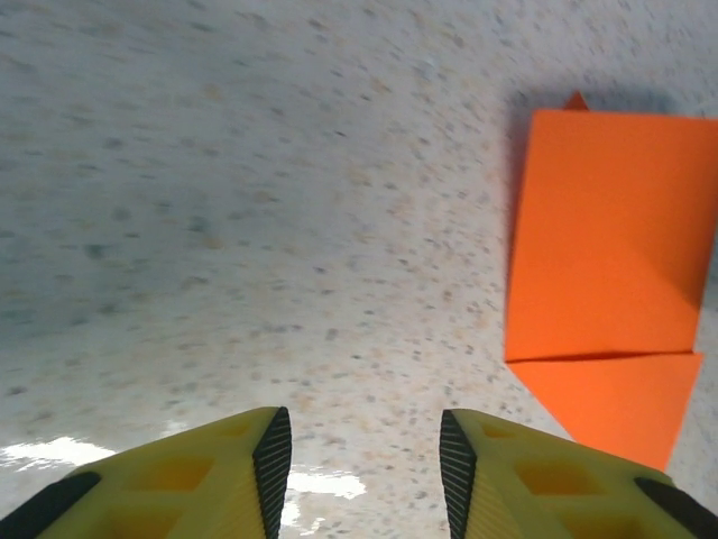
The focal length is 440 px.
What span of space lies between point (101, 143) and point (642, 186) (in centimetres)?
20.0

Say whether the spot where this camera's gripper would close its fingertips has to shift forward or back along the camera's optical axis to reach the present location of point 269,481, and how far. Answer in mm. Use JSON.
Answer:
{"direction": "back", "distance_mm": 17}

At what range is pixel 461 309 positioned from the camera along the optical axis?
16.7 centimetres

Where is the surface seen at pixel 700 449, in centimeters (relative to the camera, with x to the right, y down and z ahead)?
(19.7, 10.4, 24.9)

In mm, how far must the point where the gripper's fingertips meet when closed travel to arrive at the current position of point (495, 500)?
39

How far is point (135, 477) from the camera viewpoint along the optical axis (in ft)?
0.20

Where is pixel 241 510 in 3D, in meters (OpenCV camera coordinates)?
(-0.016, 0.034, 0.061)

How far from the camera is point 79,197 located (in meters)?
0.11

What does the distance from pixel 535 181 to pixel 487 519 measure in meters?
0.14

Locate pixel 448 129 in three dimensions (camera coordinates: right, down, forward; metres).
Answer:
(0.032, -0.050, 0.157)

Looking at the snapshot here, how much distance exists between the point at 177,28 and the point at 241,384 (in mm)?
103

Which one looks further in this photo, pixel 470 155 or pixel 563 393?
pixel 563 393

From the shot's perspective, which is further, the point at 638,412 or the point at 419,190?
the point at 638,412

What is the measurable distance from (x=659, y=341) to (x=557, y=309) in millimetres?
65

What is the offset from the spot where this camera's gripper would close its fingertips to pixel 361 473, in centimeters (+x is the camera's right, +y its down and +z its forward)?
(0.0, 3.9, 6.3)

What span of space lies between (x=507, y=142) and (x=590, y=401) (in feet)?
0.41

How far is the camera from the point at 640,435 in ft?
0.71

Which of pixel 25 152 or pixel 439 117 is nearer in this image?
pixel 25 152

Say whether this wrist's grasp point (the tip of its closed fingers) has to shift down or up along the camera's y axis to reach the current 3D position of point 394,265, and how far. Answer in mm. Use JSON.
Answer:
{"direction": "up", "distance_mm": 35}

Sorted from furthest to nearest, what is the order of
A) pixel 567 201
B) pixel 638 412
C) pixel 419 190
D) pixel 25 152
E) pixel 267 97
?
pixel 638 412, pixel 567 201, pixel 419 190, pixel 267 97, pixel 25 152

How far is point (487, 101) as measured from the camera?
163mm

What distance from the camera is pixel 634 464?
66 millimetres

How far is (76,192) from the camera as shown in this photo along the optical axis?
0.367 ft

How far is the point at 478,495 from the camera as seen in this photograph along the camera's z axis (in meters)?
0.07

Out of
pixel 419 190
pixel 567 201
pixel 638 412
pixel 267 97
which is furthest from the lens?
pixel 638 412

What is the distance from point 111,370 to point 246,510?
0.08 m

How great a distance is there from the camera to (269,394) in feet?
0.46
